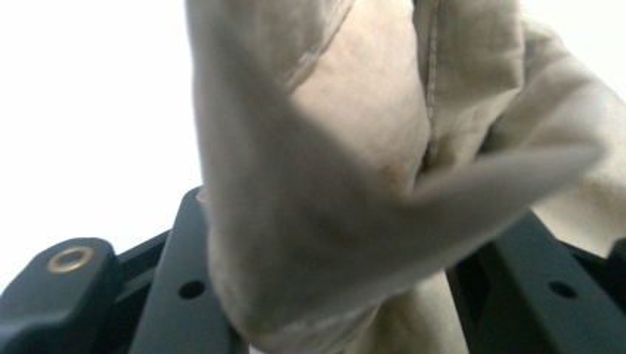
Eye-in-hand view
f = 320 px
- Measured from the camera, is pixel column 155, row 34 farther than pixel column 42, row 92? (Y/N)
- Y
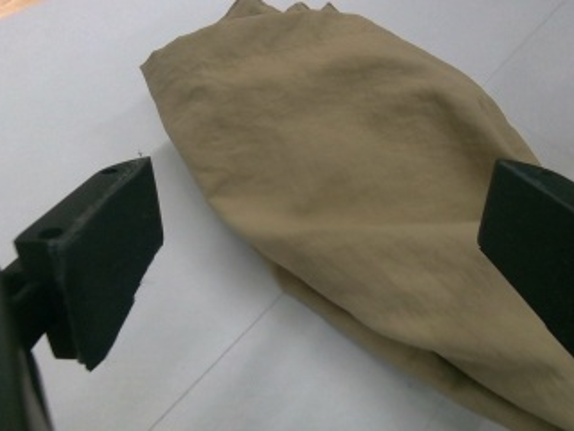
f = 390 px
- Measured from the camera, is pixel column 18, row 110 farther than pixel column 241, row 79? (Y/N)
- Y
